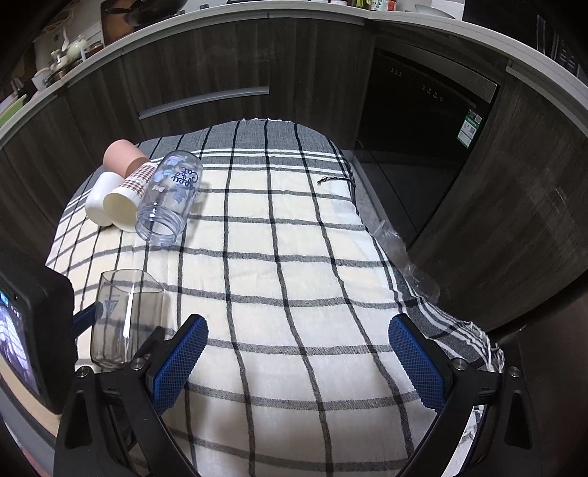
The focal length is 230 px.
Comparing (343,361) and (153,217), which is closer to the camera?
(343,361)

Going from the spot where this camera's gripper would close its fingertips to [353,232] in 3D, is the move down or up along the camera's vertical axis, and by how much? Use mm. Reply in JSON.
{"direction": "up", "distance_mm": 61}

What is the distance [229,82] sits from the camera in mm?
676

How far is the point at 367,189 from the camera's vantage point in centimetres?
93.1

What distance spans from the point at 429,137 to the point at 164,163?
1.984ft

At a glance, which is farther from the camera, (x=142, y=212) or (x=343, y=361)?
(x=142, y=212)

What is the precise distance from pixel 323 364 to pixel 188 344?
0.412ft

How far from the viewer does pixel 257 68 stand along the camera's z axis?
647 millimetres

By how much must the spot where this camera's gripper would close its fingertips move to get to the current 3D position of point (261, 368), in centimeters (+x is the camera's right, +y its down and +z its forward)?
(-3.2, 6.4, 4.6)

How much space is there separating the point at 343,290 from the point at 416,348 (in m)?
0.145

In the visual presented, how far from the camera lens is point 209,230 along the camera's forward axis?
10.42 inches

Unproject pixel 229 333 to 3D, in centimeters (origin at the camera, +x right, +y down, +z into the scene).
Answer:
(-6.3, 7.6, 19.6)

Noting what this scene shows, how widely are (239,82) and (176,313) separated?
2.900ft

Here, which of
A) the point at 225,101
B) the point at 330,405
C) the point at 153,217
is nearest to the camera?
the point at 330,405

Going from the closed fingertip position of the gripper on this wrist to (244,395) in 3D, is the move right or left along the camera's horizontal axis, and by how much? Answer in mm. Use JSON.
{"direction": "left", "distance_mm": 46}

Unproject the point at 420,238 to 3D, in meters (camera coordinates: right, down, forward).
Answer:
(0.370, -0.043, 0.609)

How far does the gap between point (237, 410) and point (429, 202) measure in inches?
24.78

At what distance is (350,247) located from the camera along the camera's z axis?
255 millimetres

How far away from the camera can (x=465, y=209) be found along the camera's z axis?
1.326 ft

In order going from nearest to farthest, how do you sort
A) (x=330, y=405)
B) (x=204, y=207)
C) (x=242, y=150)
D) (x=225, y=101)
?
(x=330, y=405) < (x=204, y=207) < (x=242, y=150) < (x=225, y=101)

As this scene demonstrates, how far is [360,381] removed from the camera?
0.519 feet

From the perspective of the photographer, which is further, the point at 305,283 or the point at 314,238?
the point at 314,238

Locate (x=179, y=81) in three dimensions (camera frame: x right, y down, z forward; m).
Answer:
(-0.467, -0.681, 0.610)

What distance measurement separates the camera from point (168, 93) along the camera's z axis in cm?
63.9

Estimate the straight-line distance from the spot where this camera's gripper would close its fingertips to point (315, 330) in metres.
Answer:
0.077

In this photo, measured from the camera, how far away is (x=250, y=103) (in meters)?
0.775

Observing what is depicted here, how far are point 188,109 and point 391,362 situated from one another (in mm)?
1044
